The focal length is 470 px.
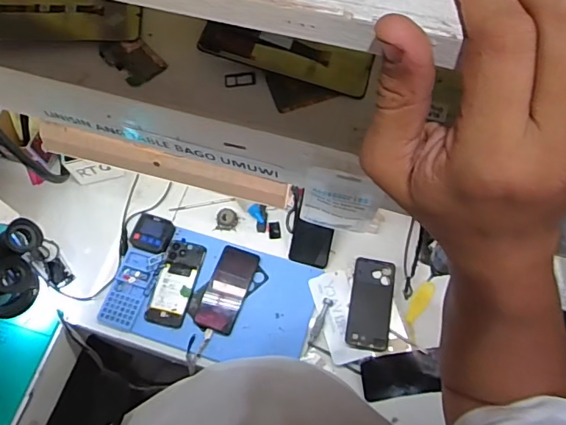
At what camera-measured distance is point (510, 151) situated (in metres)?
0.165

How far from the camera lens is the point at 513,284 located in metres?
0.251

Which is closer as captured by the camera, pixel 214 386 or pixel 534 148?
pixel 534 148

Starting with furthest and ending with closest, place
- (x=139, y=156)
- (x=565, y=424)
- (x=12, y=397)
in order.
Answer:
(x=12, y=397) > (x=139, y=156) > (x=565, y=424)

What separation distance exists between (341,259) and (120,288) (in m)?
0.430

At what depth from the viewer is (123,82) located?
457mm

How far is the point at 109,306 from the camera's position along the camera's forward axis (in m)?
0.895

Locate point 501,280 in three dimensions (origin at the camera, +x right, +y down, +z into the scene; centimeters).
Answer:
(11.5, 3.6, 24.8)

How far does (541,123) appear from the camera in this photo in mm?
164

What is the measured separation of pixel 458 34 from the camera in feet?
0.587

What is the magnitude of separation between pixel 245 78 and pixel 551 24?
33.5cm

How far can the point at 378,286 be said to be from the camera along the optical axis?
2.921ft

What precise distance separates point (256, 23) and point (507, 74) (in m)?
0.103

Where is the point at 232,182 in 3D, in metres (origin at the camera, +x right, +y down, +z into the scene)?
(-0.057, -0.033, 0.532)

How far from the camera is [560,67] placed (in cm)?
15.7

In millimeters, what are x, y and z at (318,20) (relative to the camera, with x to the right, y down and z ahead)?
(15, -78, 192)

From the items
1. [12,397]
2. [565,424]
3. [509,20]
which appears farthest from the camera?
[12,397]

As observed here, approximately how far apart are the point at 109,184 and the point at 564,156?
3.148 feet

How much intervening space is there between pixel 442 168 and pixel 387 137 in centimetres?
2.8

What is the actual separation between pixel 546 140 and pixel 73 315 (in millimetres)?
924

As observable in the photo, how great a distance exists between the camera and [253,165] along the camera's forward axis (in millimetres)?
503

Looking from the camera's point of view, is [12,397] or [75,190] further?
[75,190]

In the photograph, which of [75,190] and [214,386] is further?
[75,190]
